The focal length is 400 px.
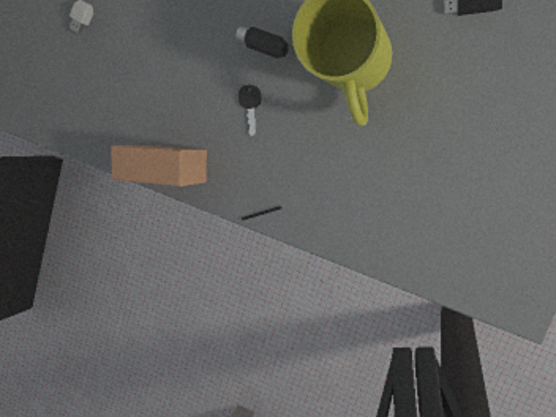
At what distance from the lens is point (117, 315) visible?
159.3 centimetres

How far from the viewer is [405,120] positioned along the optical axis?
1.255 ft

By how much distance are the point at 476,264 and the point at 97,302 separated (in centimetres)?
150.3

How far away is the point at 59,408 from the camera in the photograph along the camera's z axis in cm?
176.1

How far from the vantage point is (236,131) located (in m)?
0.456

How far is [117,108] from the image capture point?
19.99 inches

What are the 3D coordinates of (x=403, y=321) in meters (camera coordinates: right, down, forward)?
(0.389, 0.344, 1.192)

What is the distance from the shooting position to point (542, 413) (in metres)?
1.068

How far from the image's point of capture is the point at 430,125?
14.70 inches

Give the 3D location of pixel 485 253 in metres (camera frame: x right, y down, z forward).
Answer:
(0.208, 0.045, 0.370)

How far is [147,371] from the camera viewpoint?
158.3cm
